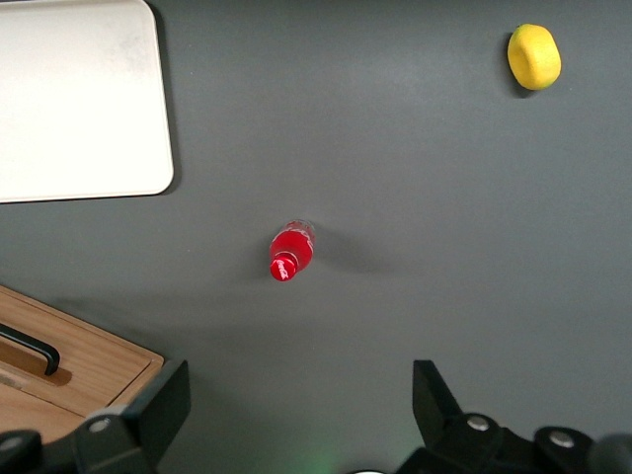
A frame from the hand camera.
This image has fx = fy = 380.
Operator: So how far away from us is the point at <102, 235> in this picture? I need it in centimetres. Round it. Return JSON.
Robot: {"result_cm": 59}
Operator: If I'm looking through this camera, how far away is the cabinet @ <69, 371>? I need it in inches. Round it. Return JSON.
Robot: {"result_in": 20}
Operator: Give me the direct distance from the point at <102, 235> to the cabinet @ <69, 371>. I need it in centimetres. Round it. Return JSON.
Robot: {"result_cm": 20}
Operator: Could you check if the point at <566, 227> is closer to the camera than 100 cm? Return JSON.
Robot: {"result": true}
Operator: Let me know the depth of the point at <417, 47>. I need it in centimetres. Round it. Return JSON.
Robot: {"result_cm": 53}
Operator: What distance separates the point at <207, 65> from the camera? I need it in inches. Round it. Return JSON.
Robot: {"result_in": 21}
